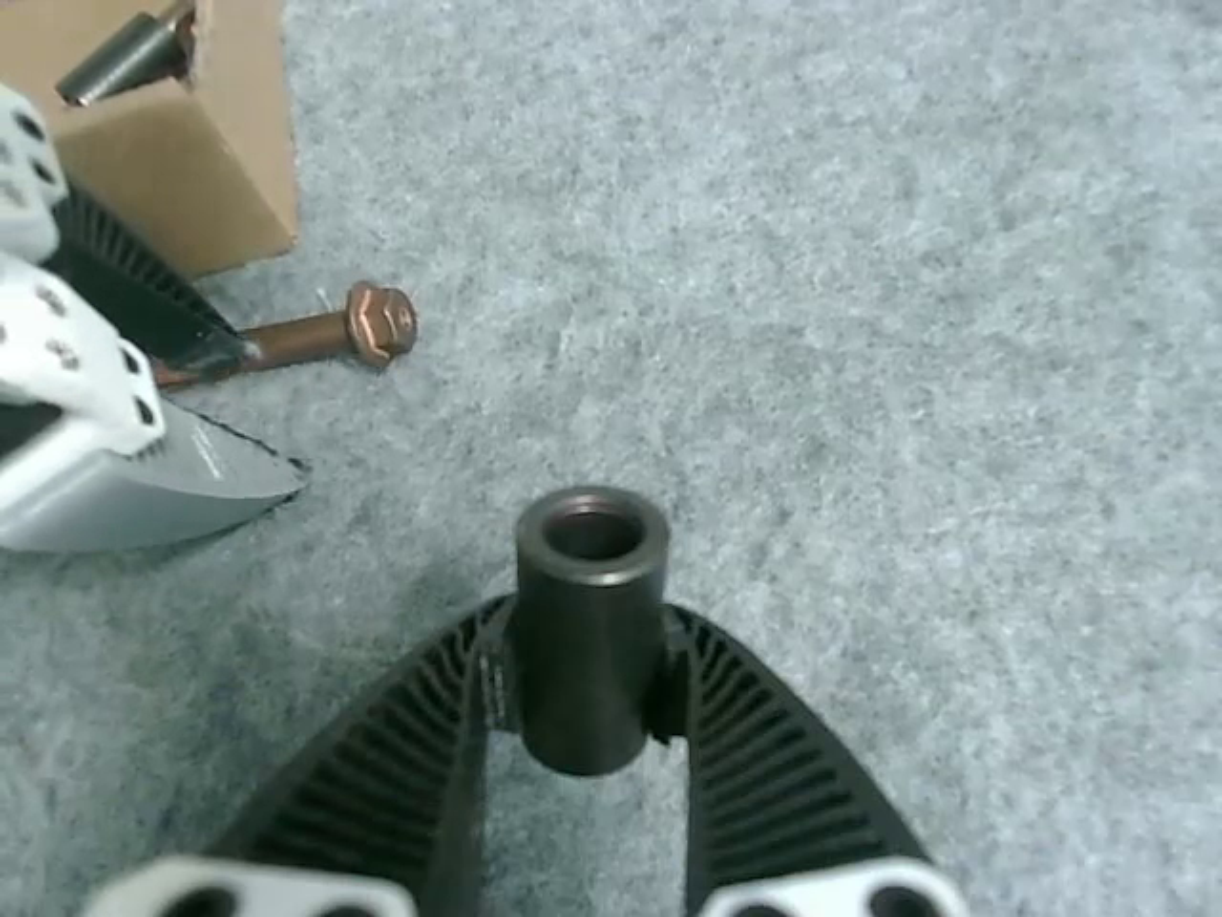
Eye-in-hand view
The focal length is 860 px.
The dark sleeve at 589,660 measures 0.8 inches across.
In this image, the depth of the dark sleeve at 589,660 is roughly 4.3 inches.
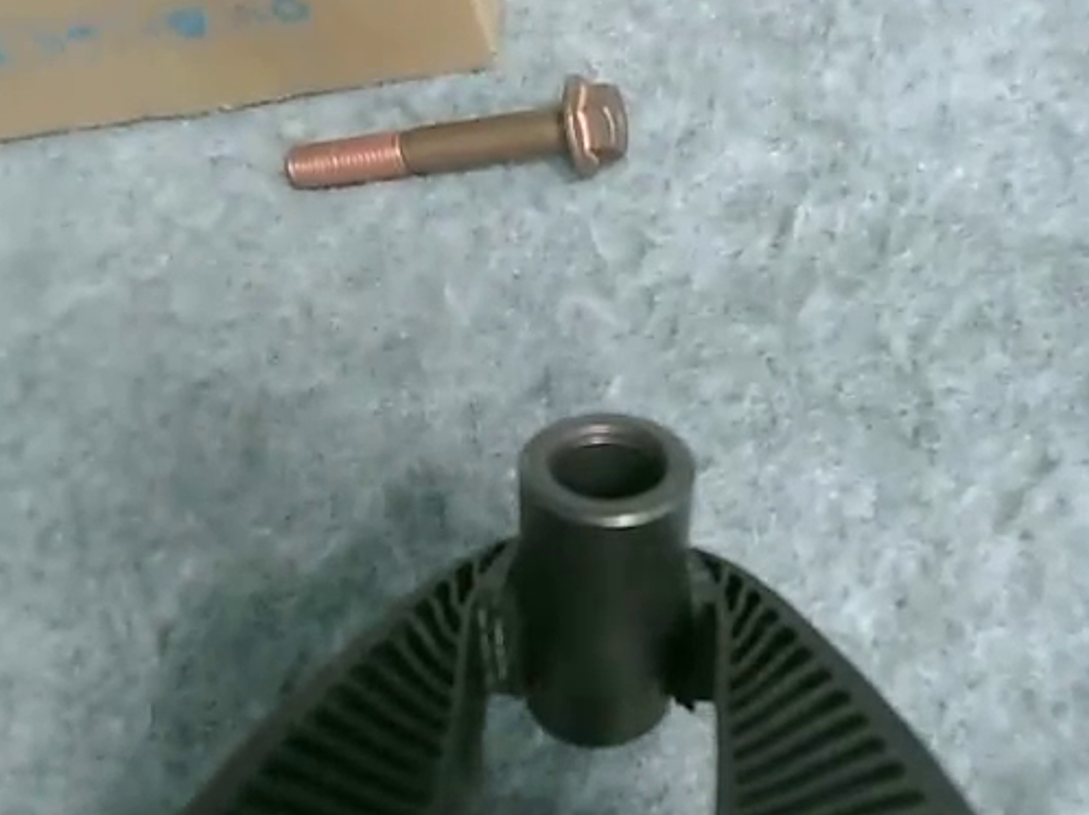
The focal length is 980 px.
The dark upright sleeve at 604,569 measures 0.8 inches across.
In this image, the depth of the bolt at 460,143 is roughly 8.3 inches.
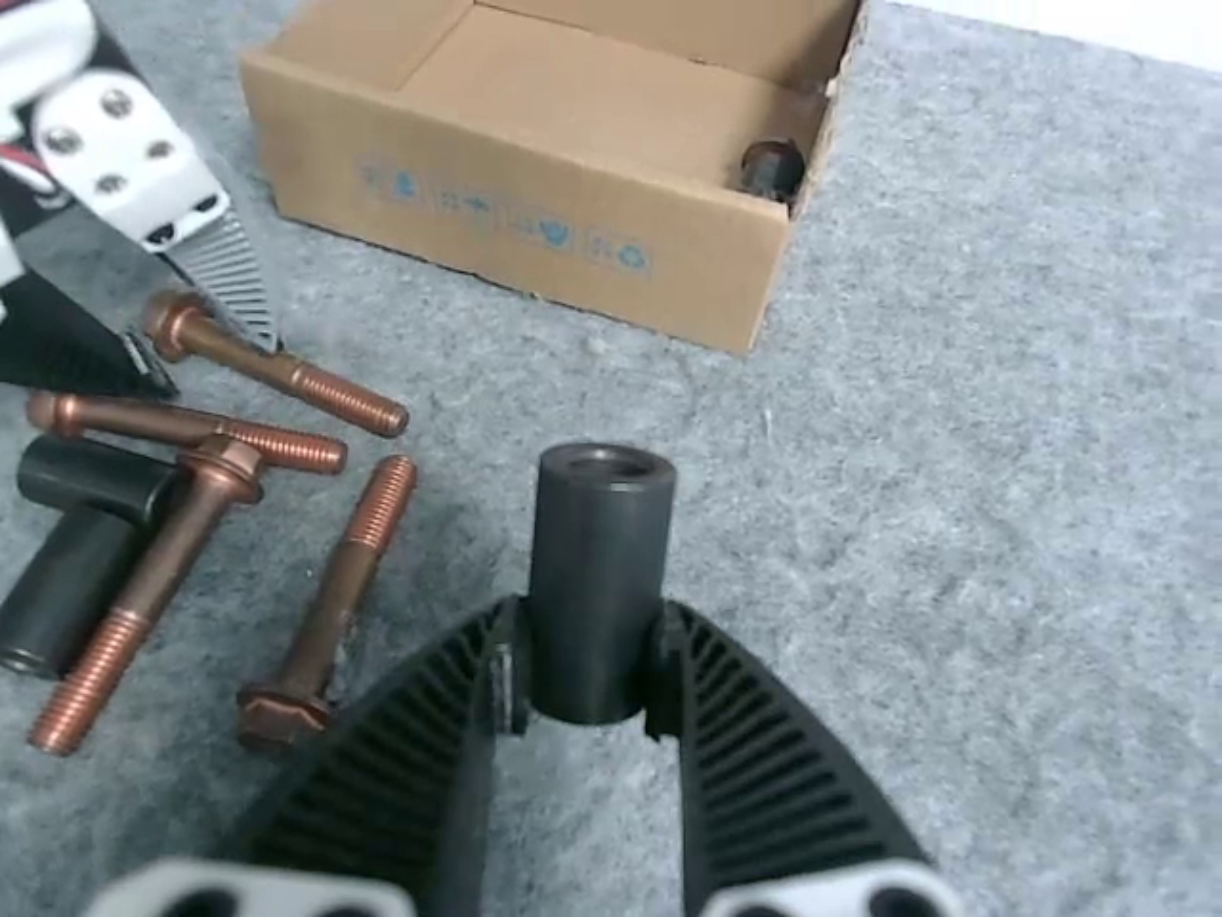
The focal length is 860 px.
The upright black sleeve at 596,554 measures 0.7 inches across.
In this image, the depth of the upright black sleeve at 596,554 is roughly 4.6 inches.
